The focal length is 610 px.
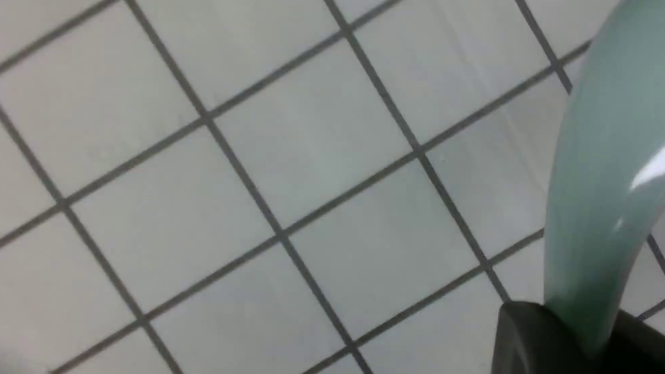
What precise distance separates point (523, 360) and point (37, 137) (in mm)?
136

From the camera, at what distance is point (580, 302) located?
9.8 centimetres

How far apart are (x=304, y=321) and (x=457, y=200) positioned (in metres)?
0.06

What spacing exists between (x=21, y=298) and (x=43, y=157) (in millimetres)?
40

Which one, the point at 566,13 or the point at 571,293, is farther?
the point at 566,13

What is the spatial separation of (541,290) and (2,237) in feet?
0.51

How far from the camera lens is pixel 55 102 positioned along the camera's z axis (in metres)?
0.17

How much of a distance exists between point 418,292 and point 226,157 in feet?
0.22

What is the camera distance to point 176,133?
0.17 meters

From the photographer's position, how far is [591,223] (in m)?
0.09

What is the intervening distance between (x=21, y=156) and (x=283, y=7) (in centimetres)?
8.2

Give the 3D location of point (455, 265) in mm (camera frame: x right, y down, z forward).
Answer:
(36, 23, 179)

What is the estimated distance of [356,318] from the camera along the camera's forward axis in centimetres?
17.8

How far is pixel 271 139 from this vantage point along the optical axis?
0.17 m

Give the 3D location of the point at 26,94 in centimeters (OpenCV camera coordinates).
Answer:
(-8.2, -2.5, 16.4)

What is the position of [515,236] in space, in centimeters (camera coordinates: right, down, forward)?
(5.4, 1.5, 18.0)

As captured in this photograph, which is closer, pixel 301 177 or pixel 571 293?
pixel 571 293

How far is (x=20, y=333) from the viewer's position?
0.558 ft

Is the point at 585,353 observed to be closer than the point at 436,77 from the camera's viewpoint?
Yes

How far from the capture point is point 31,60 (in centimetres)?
16.3

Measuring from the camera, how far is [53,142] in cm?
16.6
